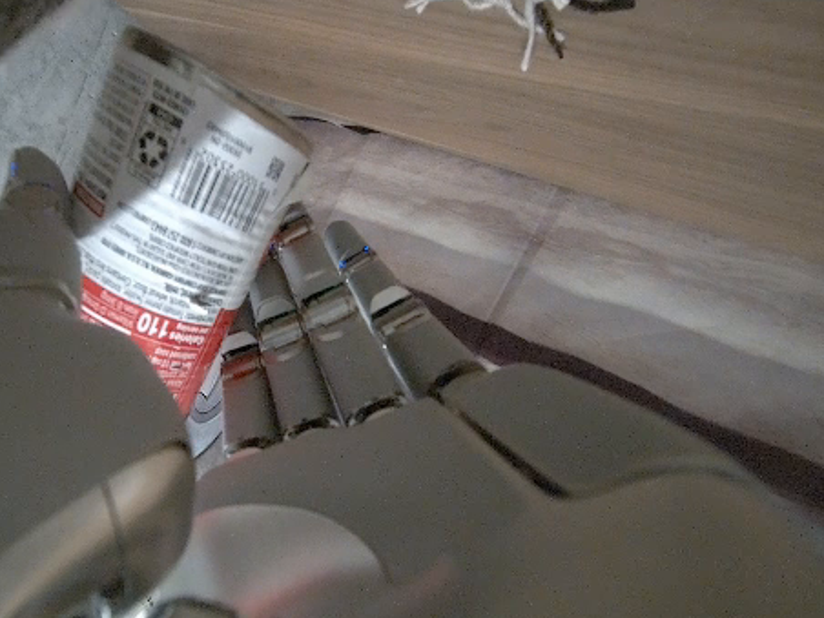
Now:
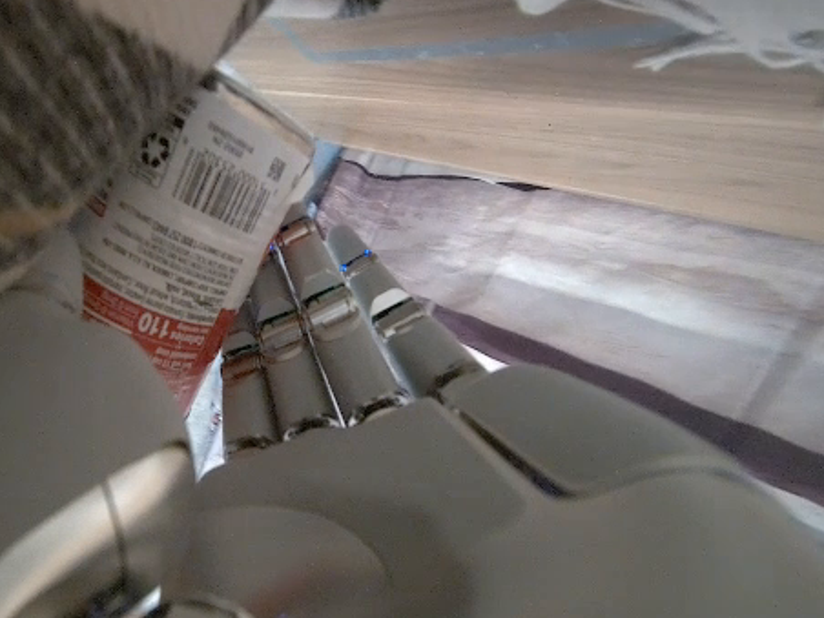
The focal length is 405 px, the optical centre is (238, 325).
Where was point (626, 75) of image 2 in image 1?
[404, 16]
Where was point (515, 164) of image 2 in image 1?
[350, 106]
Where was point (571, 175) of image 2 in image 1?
[391, 118]
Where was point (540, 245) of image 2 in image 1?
[370, 183]
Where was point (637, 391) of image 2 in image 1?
[428, 304]
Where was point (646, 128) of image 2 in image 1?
[428, 71]
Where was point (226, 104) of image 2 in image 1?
moved
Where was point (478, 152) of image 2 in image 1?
[321, 91]
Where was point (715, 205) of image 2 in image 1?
[483, 148]
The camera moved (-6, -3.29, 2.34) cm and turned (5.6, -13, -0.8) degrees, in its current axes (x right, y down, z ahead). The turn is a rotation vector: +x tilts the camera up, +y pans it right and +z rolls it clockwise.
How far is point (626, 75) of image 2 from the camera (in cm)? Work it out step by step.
Same point in image 1: (404, 16)
Lens distortion: small, but non-square pixels can throw off triangulation
Estimated depth ≈ 27.3 cm
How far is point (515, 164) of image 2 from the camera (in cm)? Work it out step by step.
Same point in image 1: (350, 106)
Lens distortion: small, but non-square pixels can throw off triangulation
Estimated depth ≈ 47.7 cm
